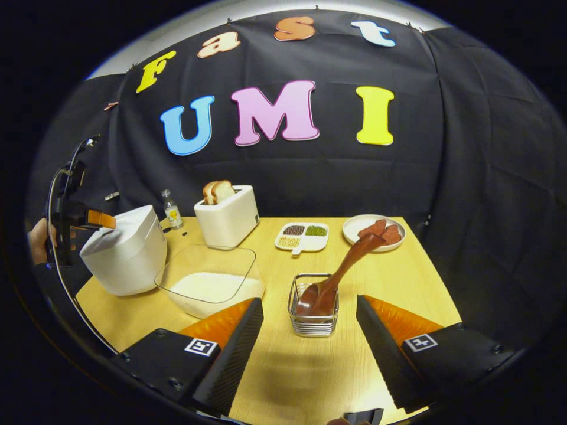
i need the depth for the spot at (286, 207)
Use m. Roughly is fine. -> Roughly 0.83 meters.
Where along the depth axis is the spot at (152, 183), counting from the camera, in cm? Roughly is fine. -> 86 centimeters.
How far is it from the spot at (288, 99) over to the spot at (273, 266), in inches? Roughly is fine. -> ~27 inches
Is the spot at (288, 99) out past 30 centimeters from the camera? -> Yes.
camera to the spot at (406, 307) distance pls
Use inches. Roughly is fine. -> It's roughly 11 inches from the lens.
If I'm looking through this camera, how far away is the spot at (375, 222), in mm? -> About 594 millimeters.
